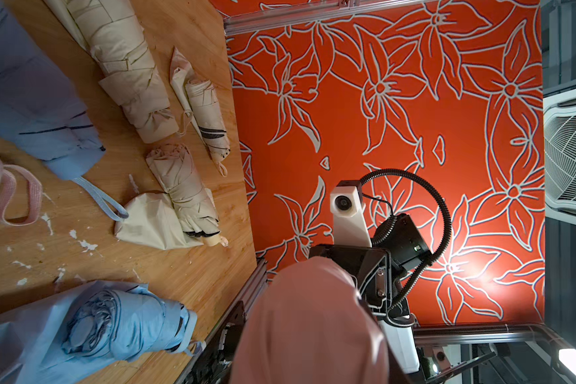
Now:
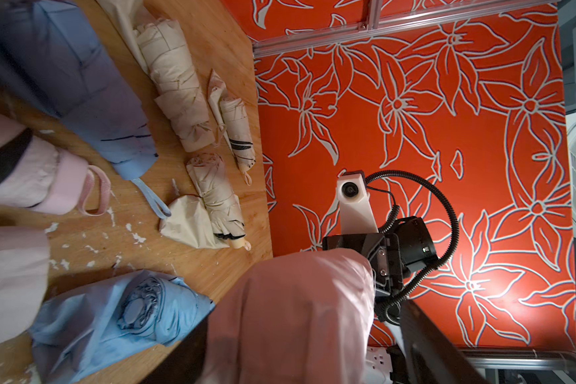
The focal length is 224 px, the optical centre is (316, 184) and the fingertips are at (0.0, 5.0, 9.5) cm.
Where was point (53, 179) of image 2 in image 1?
out of view
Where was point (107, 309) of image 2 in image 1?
[44, 335]
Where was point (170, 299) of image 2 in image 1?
[128, 313]
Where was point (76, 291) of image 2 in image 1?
out of view
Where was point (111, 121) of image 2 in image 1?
[32, 110]
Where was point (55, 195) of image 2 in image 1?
out of view
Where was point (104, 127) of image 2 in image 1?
[22, 117]
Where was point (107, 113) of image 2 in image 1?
[24, 100]
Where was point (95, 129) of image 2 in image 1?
[9, 120]
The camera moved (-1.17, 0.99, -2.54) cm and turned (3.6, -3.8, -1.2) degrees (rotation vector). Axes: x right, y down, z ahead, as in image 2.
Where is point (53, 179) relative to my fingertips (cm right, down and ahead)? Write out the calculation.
In image 1: out of view, so can't triangulate
Estimated depth ≈ 18.8 cm
Right of the camera = (x - centre x) * depth / focal length = (53 - 316) * 18.8 / 224 = -22.1 cm
Down from the camera = (y - centre y) * depth / focal length = (179 - 184) * 18.8 / 224 = -0.4 cm
Offset = (right, down, depth) - fingertips = (-22.1, -0.4, 18.8) - (0.0, 5.0, 9.5) = (-22.1, -5.4, 9.3) cm
Between the fingers? no
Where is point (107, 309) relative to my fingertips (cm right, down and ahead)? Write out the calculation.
In image 1: (44, 335)
Lens distortion: small
With the camera's turn undone = (44, 335) rotated by (-3.6, 3.8, 1.2) degrees = (65, 338)
Shift in x = 65 - 107 = -42 px
Pixels from centre = 65 - 316 = -251 px
Depth = (focal length * move right - pixels from centre * move ahead) / shift = (224 * (-1.17) - (-251) * (-2.54)) / (-42) = (-262.08 - 637.54) / (-42) = -899.62 / (-42) = 21.4 cm
Right of the camera ≈ -20.0 cm
Down from the camera ≈ 11.2 cm
Offset = (right, down, depth) - fingertips = (-20.0, 11.2, 21.4) - (0.0, 5.0, 9.5) = (-20.0, 6.2, 11.9) cm
Between the fingers? no
